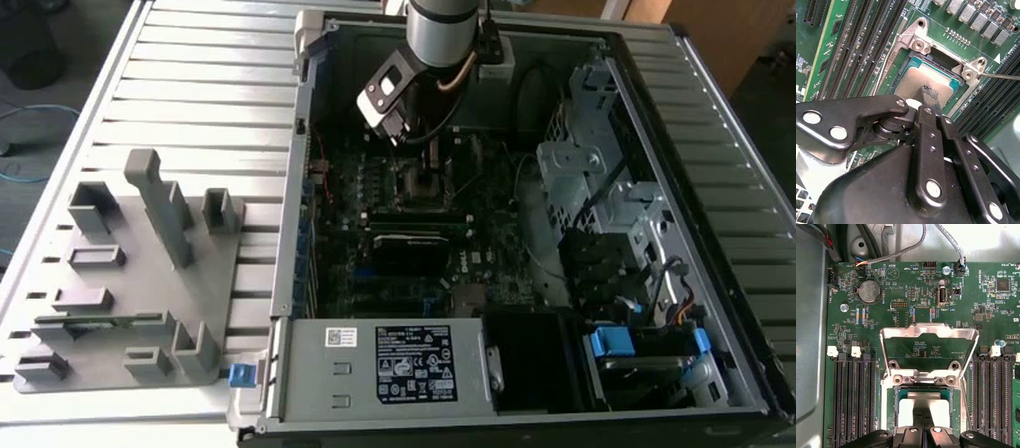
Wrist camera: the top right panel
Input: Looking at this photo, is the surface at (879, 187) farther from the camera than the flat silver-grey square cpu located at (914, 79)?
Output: Nope
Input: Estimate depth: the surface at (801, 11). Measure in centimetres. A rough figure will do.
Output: 13 centimetres
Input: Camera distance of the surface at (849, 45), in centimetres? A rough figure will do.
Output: 14 centimetres
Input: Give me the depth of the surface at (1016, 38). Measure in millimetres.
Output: 135 millimetres
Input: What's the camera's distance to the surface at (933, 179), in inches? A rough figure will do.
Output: 3 inches
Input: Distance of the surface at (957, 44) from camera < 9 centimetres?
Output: Nope
